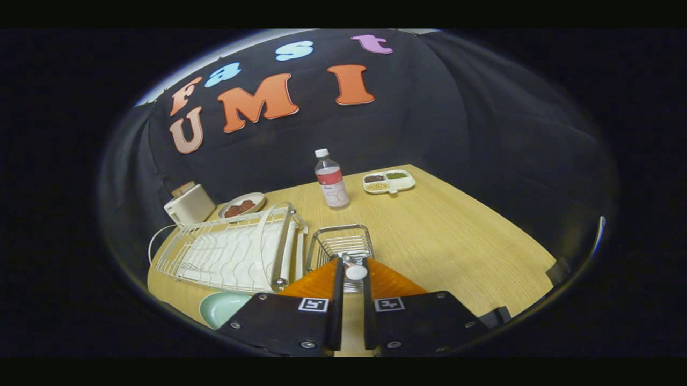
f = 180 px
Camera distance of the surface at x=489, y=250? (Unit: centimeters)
The depth is 22.9 centimeters.
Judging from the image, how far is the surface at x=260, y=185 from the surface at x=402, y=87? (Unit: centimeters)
Around 81.2 centimeters.
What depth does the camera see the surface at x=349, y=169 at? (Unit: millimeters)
Maybe 742 millimeters.
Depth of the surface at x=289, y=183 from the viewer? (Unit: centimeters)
The depth is 74.4 centimeters.
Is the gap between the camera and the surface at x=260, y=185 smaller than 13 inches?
No
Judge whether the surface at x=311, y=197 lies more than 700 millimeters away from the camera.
No
